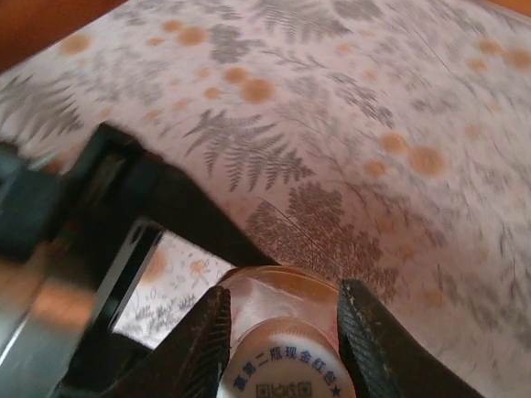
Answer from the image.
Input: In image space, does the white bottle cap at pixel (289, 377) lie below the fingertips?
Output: Yes.
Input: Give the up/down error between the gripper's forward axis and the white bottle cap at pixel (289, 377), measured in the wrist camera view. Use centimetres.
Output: Down by 1.4cm.
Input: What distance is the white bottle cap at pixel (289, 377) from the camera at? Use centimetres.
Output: 9.1cm.
